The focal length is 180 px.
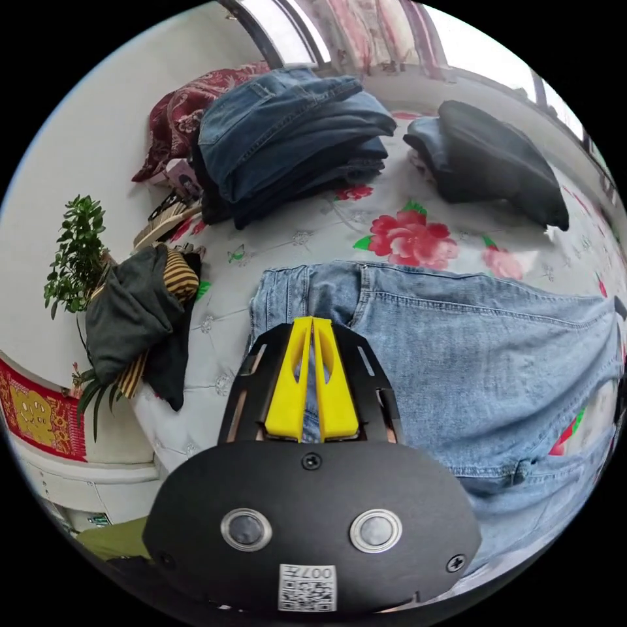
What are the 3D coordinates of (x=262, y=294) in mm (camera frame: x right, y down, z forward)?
(-85, -38, 280)

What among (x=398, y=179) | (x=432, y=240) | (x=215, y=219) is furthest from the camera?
(x=215, y=219)

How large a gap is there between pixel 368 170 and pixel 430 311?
419mm

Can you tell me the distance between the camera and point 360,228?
0.31 m

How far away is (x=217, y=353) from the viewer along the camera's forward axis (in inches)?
11.53

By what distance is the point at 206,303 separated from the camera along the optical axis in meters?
0.35

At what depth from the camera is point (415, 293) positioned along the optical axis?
22.4cm

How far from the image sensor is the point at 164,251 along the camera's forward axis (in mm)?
310

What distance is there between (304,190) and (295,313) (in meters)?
0.35

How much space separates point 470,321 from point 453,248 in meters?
0.14

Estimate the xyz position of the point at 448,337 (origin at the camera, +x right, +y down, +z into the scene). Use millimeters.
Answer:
(161, 23, 190)

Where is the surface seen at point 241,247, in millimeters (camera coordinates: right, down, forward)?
(-176, -165, 390)

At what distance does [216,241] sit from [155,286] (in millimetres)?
228

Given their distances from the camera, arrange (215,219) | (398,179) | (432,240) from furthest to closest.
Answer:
1. (215,219)
2. (398,179)
3. (432,240)

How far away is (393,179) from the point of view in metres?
0.35

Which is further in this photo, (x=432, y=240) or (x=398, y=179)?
(x=398, y=179)

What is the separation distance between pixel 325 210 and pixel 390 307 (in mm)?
268

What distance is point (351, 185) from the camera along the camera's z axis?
0.38m

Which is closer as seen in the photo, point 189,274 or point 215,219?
point 189,274

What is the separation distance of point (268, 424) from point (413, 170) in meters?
0.59

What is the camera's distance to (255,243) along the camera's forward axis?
0.38 m

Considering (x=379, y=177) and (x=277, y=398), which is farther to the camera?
(x=379, y=177)

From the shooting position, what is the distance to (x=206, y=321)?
0.33 metres
